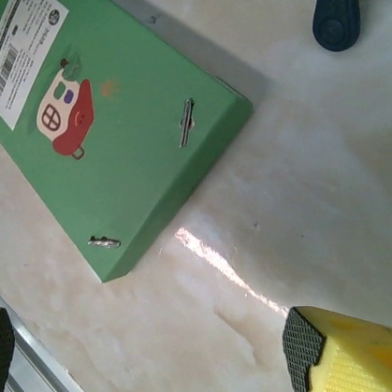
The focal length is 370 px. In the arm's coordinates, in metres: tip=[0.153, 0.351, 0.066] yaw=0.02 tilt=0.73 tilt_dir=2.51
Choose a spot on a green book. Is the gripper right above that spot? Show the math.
Green book: at (100, 136)
Going straight down, the gripper lands at: (234, 275)
Error right in the image ≈ -0.051 m
Error up in the image ≈ 0.055 m
Image right, in the arm's axes = (cos(yaw), sin(yaw)) = (cos(0.02), sin(0.02)) = (1.000, 0.020)
Image up, in the arm's axes = (-sin(yaw), cos(yaw)) = (-0.020, 1.000)
Move = error right × image right + error up × image up = -0.051 × (1.000, 0.020) + 0.055 × (-0.020, 1.000) = (-0.052, 0.054) m
New position = tip + move = (0.153, 0.351) + (-0.052, 0.054) = (0.101, 0.405) m
Distance to move = √((-0.052)² + 0.054²) = 0.075 m
Lined up (within 0.02 m)? 0.075 ≥ 0.02, so no
